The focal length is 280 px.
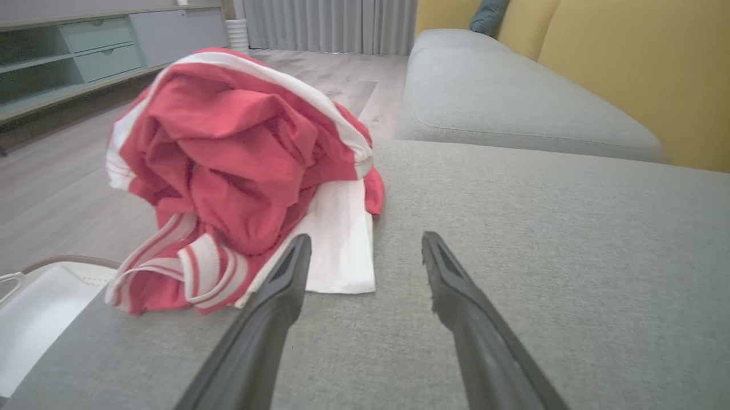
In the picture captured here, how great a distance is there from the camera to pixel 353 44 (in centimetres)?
331.7

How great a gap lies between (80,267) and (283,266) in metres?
0.67

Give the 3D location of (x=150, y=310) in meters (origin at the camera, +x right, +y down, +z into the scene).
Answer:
(-0.156, 0.068, 0.197)

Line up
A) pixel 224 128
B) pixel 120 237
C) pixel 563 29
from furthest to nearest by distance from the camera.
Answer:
pixel 563 29
pixel 120 237
pixel 224 128

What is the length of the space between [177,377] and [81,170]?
139.9 cm

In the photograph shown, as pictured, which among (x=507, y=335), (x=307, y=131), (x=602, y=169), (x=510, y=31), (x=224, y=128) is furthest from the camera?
(x=510, y=31)

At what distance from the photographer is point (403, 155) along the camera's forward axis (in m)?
0.38

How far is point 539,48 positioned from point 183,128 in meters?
1.73

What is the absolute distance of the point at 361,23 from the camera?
318.1cm

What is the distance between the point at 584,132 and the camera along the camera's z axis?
1.814 ft

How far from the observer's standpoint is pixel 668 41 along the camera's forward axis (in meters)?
0.61

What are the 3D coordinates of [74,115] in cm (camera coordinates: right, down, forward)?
(-170.7, -60.0, 154.9)

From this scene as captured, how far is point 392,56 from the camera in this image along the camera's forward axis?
321.2 centimetres

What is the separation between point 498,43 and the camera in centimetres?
168.0

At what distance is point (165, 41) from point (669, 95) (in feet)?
8.75

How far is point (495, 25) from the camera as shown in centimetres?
195.4

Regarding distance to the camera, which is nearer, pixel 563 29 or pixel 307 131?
pixel 307 131

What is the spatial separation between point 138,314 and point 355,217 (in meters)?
0.17

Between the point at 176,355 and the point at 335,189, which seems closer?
the point at 176,355

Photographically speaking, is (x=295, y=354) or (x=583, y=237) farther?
(x=583, y=237)

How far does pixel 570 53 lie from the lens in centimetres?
103.9

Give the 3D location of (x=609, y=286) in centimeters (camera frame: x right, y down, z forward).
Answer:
(18.1, 5.2, 20.0)

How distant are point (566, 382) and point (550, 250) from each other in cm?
10.6
